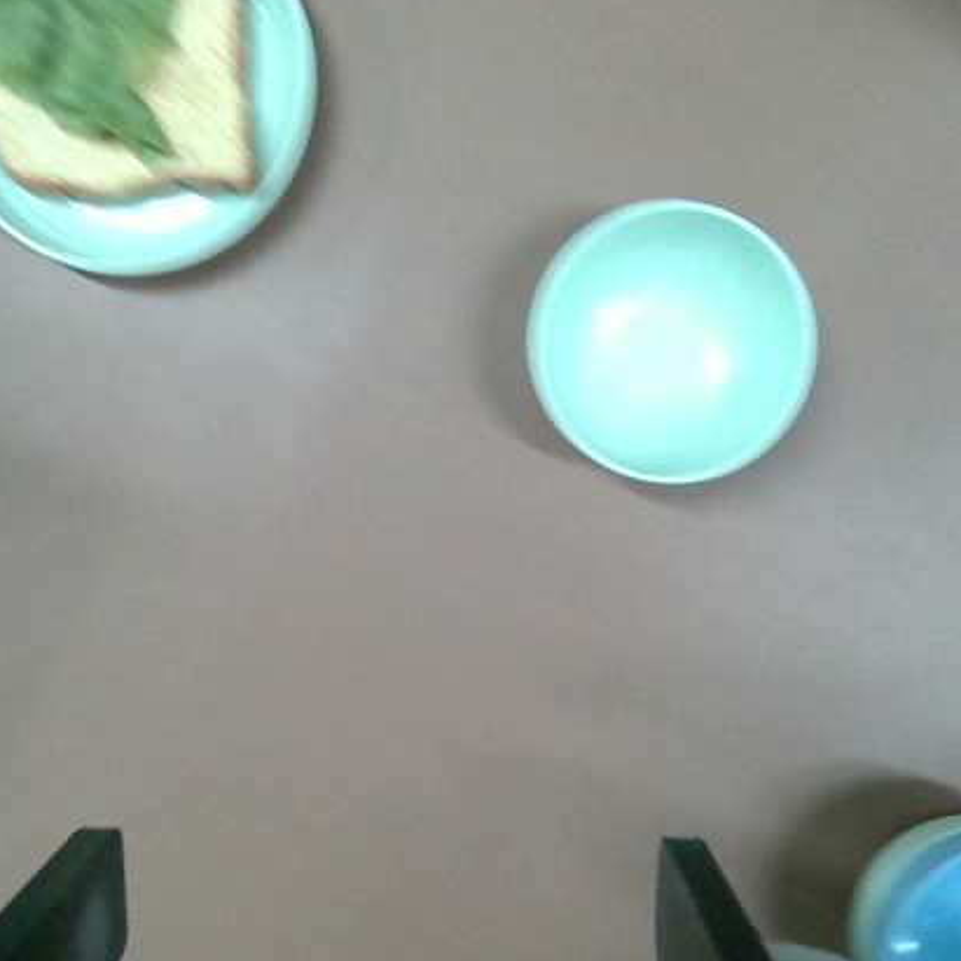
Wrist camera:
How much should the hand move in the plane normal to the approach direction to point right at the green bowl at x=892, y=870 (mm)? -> 234 millimeters to the right, then 129 millimeters down
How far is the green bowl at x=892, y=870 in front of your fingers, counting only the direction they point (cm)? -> Around 28.1 centimeters
